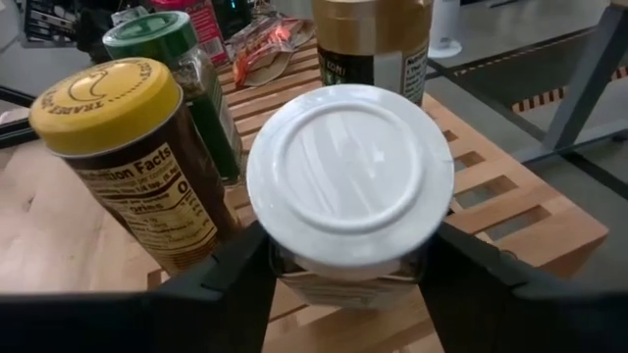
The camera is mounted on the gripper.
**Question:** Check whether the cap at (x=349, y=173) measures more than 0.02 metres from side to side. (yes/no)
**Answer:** yes

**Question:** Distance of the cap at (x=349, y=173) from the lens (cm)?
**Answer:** 7.7 centimetres

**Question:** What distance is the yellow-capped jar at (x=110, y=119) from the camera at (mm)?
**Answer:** 101 millimetres

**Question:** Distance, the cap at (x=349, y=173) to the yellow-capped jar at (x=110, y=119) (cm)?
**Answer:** 7.9 centimetres

